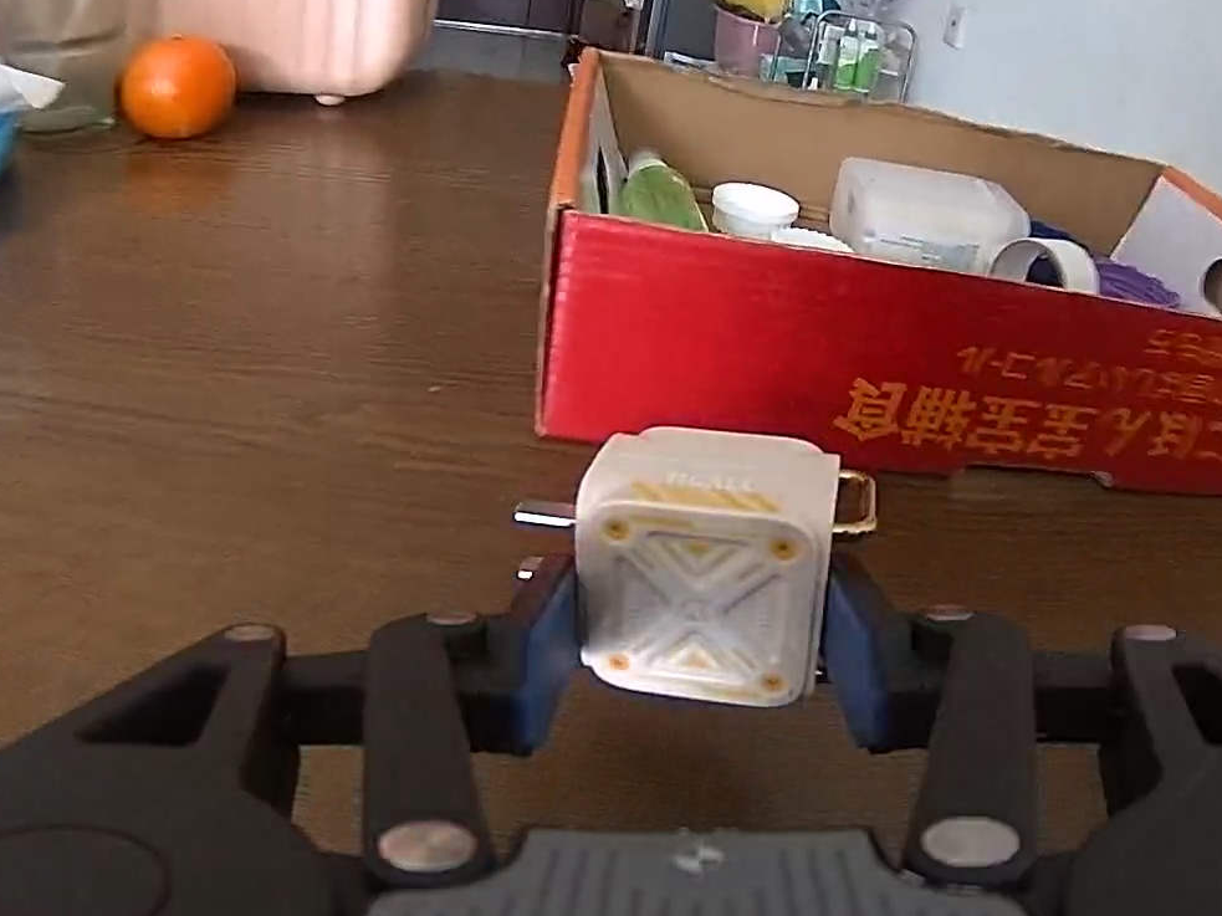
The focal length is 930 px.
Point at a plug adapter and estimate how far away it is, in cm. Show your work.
Pixel: (698, 574)
Endpoints: (669, 694), (708, 430)
Size in pixels = √((708 - 669)² + (694 - 430)²) = 267 px
True size ≈ 4.3 cm
Distance from the camera = focal length · true size / size in pixels = 930 · 4.3 / 267 = 15.0 cm
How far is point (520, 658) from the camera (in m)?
0.101
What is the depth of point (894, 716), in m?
0.097
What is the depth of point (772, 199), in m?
0.434
